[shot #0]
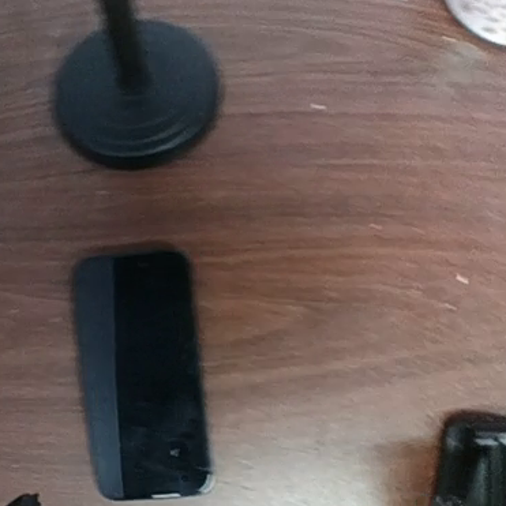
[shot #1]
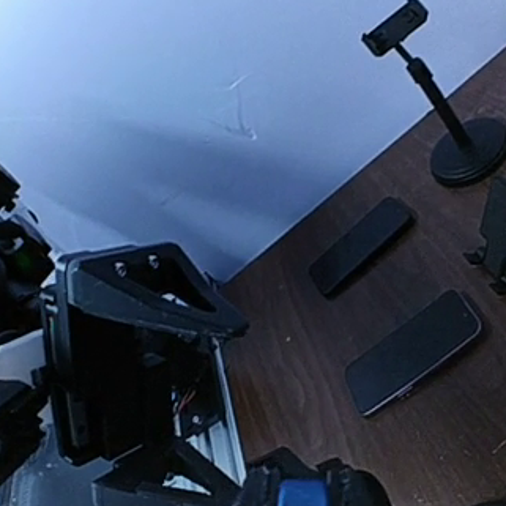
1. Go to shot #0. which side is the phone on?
left
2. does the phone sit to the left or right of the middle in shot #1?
right
